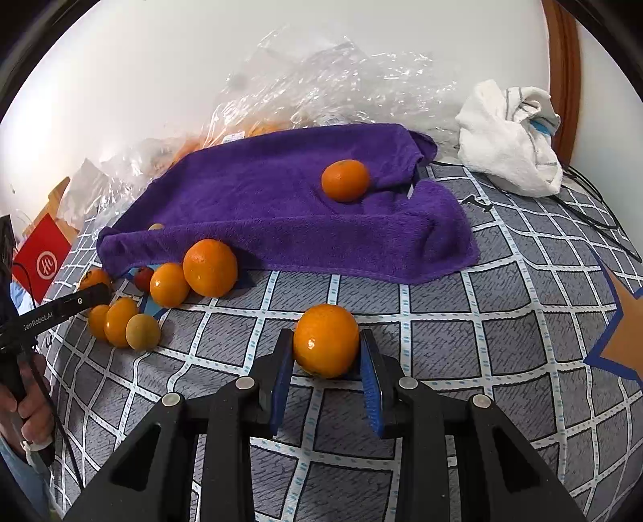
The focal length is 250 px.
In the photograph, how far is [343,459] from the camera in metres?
0.086

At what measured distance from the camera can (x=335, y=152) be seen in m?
0.280

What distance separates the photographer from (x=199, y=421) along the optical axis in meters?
0.061

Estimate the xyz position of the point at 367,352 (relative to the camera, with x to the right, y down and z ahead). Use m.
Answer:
(0.017, 0.032, 0.097)

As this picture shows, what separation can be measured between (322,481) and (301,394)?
4.6cm

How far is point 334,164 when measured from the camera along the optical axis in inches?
7.77

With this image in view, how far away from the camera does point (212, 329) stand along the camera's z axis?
0.147 metres

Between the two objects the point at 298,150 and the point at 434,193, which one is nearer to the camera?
the point at 434,193

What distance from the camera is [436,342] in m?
0.116

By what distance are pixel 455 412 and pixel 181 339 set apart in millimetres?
162

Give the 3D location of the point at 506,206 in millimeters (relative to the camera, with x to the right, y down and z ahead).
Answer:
(167, -62, 180)

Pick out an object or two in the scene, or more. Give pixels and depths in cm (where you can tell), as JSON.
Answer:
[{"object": "red box", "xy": [44, 257]}, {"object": "balled-up white cloth", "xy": [510, 137], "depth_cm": 16.0}]

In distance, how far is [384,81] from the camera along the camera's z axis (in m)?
0.293

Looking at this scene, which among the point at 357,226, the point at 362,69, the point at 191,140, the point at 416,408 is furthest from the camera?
the point at 191,140

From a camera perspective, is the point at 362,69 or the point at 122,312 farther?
the point at 362,69

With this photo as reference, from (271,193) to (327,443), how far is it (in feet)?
0.731

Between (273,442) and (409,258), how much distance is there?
123 mm

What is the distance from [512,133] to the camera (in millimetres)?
158
